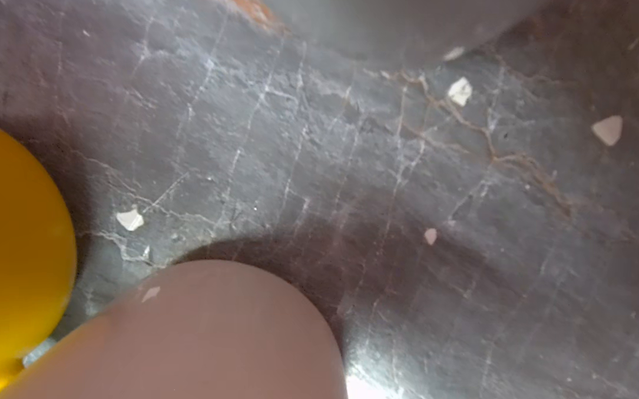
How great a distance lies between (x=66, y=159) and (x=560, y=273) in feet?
0.548

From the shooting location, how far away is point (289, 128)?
0.130m

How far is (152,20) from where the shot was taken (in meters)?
0.132

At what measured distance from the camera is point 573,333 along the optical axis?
0.417ft

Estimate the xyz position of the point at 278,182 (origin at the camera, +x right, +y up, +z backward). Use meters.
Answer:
(-0.013, 0.004, -0.132)

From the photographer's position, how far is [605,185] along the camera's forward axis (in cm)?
12.3

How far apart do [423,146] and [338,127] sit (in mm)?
27

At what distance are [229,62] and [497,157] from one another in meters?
0.089

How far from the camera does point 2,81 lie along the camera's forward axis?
137 millimetres

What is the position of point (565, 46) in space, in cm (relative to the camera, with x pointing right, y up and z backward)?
(7.5, 4.3, -12.2)

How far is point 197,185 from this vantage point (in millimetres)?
134

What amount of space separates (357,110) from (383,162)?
0.057 feet

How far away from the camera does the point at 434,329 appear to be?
13.1 centimetres

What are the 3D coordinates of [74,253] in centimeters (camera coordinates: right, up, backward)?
(-7.8, -1.7, -13.0)

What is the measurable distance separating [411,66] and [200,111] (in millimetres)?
68

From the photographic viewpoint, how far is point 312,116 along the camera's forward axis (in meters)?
0.130

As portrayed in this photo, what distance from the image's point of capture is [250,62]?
0.426 feet

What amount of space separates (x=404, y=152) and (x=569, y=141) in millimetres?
52
